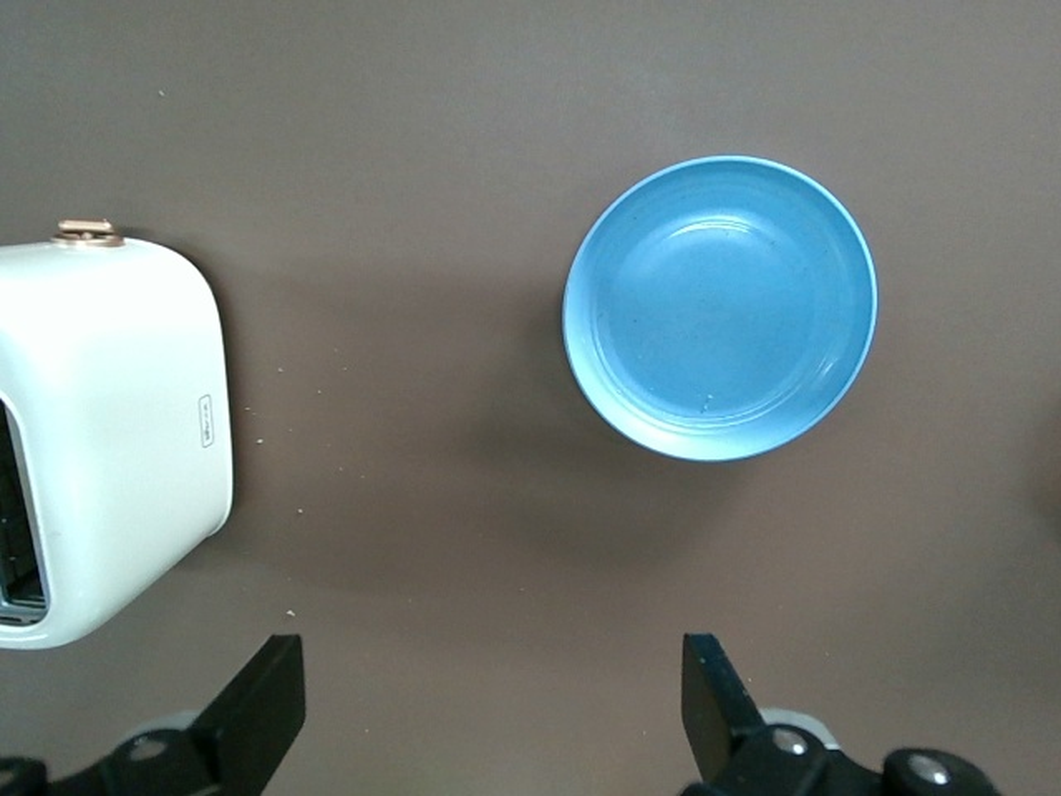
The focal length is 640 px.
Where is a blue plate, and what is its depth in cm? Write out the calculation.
Position in the image: (721, 307)
Edges: (607, 421), (832, 196)
Span in the image = √((832 - 607)² + (421 - 196)²) = 318 px
Physical span ≈ 19.8 cm
Depth = focal length × physical span / span in the image = 640 × 19.8 / 318 = 39.8 cm
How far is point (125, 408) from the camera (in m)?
0.366
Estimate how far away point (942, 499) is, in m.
0.466
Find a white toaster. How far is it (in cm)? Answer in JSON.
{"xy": [116, 430], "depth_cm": 36.2}
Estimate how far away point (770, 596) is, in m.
0.504
